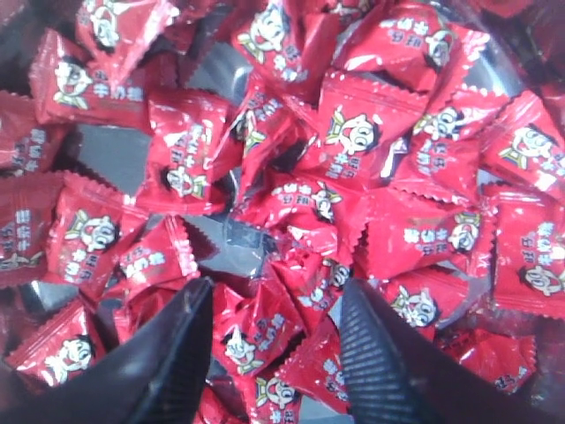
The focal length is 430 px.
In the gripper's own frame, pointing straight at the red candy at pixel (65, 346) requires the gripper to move down.
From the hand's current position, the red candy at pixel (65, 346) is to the left.
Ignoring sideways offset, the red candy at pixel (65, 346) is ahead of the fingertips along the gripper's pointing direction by 2.8 centimetres.
